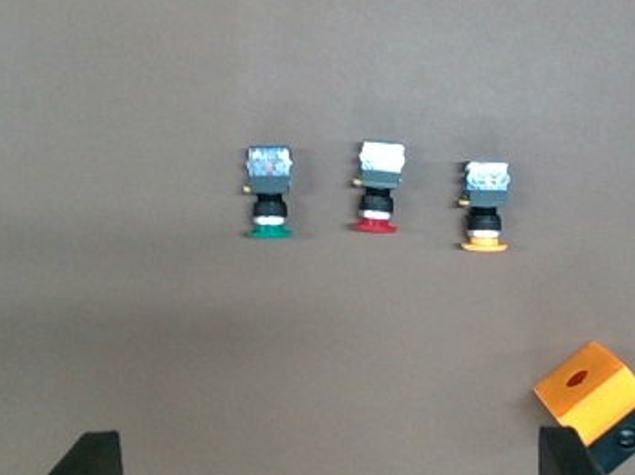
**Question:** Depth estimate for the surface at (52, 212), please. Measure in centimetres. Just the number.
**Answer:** 62.4

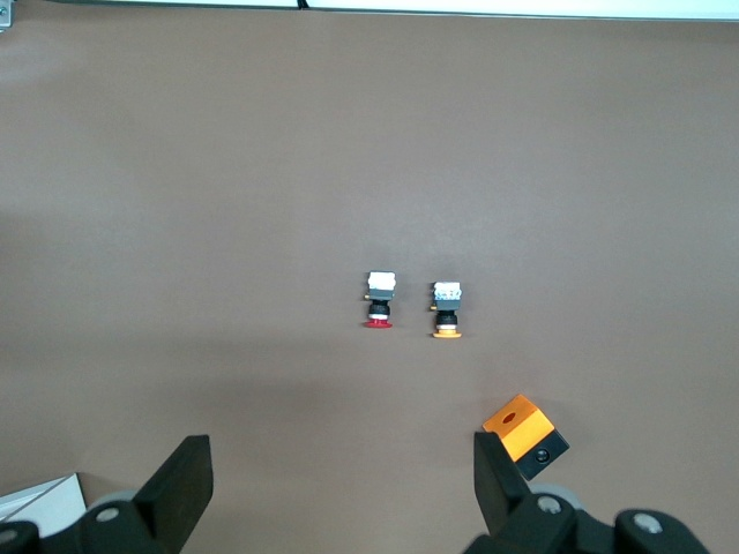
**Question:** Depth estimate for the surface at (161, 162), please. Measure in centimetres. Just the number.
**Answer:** 63.1

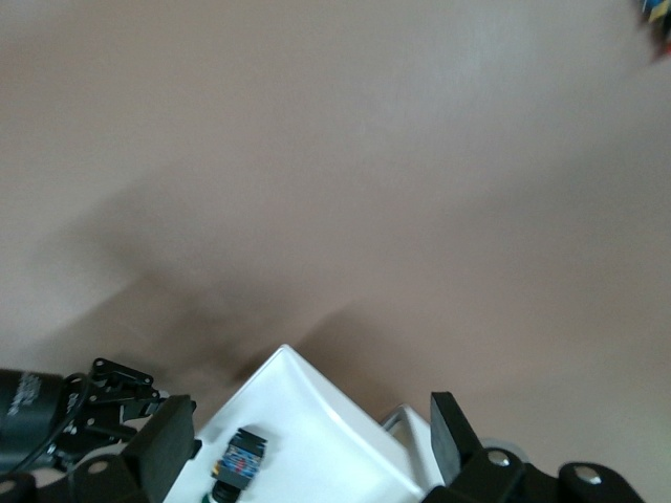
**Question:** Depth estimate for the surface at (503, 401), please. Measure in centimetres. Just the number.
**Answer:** 47.6

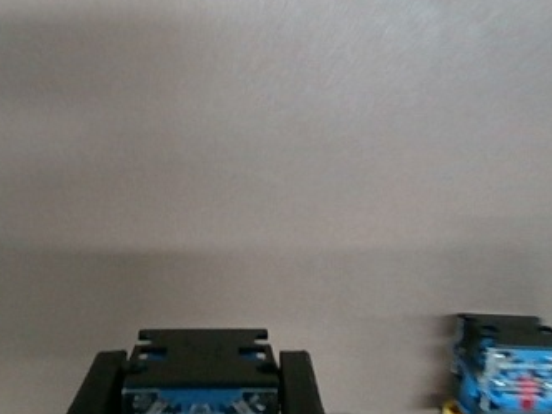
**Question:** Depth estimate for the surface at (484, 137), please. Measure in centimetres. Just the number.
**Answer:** 23.4

